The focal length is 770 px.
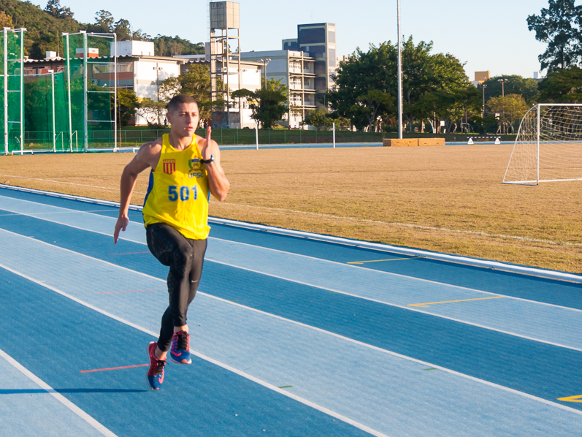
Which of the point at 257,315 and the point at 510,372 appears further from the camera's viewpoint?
the point at 257,315

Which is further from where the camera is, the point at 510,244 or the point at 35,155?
the point at 35,155

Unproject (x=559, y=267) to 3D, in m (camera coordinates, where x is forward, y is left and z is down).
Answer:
(8.75, -3.07, 0.56)

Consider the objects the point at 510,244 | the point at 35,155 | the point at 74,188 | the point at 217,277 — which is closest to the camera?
the point at 217,277

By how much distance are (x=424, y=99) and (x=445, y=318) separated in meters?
75.5

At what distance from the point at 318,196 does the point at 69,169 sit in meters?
16.6

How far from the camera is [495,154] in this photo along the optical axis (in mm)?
42141

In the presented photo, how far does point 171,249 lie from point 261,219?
9.22m

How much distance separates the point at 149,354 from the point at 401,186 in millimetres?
17064

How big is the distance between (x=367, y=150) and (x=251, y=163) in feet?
63.5

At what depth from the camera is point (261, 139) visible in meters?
76.9

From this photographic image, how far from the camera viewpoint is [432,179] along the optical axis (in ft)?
77.6

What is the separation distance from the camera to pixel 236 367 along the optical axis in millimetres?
5113

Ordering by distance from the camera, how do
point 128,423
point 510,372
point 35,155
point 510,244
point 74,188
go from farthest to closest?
point 35,155, point 74,188, point 510,244, point 510,372, point 128,423

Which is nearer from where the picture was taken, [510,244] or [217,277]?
[217,277]

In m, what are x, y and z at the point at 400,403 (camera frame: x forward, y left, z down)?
(4.41, -0.63, 1.07)

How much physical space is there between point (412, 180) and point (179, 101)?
19636mm

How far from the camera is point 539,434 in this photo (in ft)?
12.9

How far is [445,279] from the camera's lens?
26.7 ft

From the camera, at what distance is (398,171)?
28287mm

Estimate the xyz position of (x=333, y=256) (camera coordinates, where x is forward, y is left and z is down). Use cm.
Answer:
(969, -54, 48)

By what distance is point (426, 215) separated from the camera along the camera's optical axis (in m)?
14.2

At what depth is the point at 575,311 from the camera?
6.64 m
